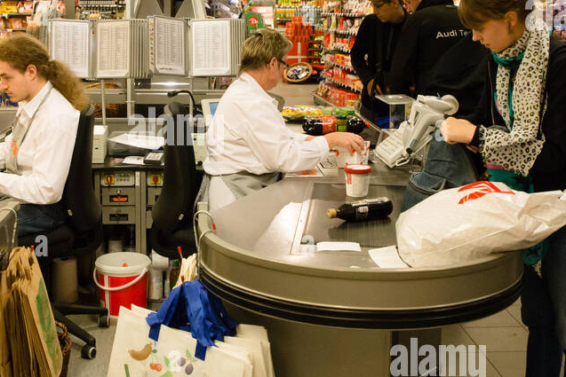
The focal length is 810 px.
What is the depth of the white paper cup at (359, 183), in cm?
335.4
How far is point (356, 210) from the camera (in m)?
3.088
